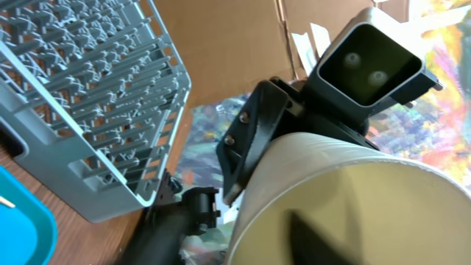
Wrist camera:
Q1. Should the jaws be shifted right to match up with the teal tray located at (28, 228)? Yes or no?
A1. no

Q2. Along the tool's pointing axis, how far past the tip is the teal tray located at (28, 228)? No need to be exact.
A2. 0.15 m

